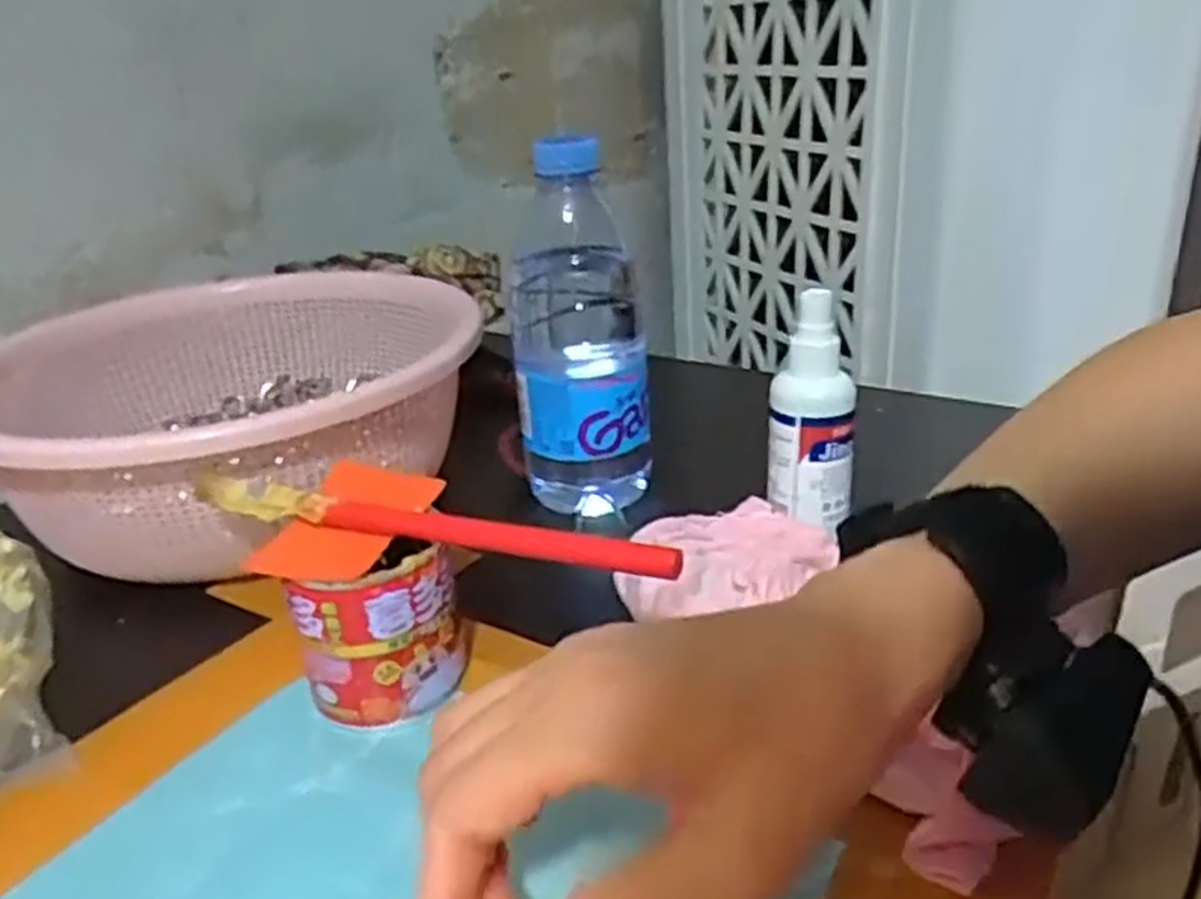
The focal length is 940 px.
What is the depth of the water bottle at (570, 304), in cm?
51.4
